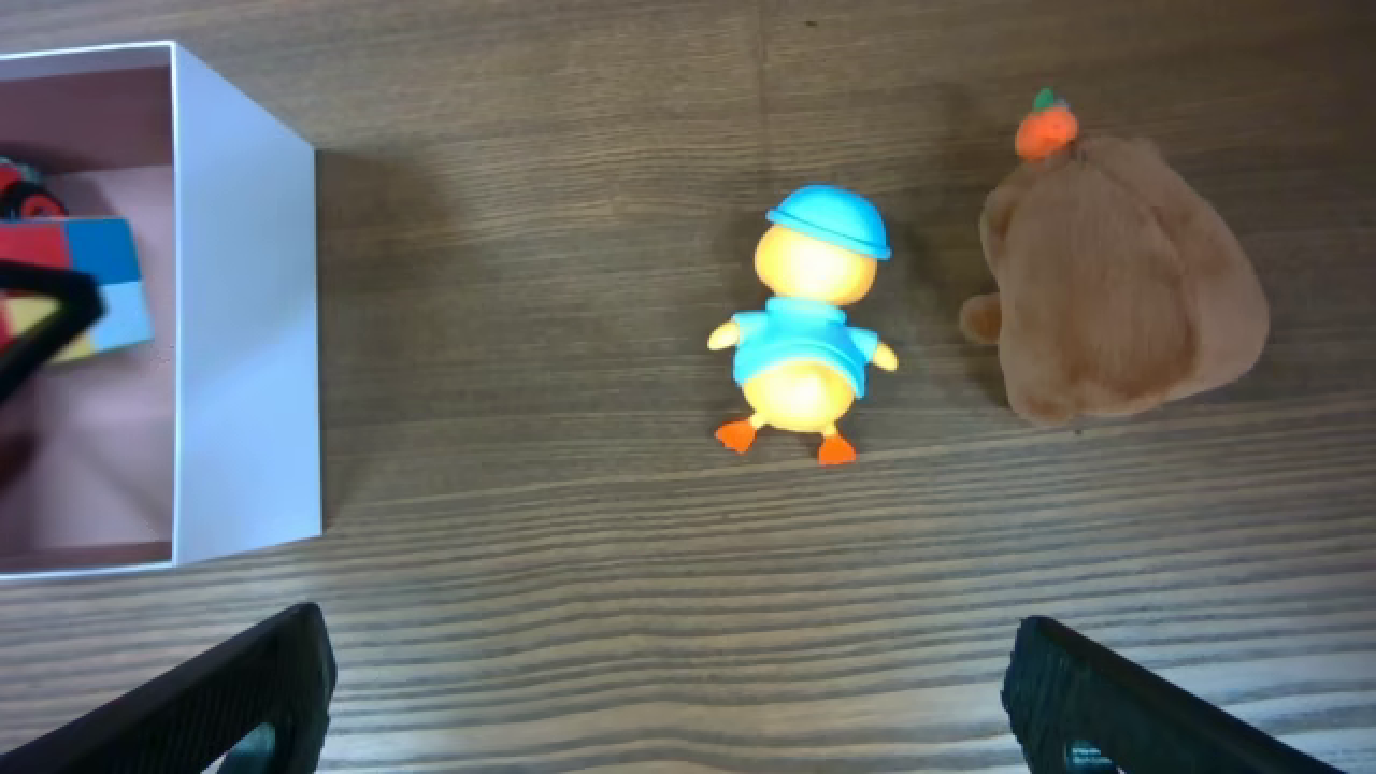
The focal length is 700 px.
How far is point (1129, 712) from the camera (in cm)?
7.1
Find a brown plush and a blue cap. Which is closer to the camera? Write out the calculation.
Brown plush: pixel (1125, 319), depth ≈ 24.3 cm
Blue cap: pixel (828, 213), depth ≈ 28.0 cm
Comparison: 24.3 < 28.0
Closer to the camera: brown plush
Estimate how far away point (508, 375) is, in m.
0.33
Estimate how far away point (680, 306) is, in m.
0.33
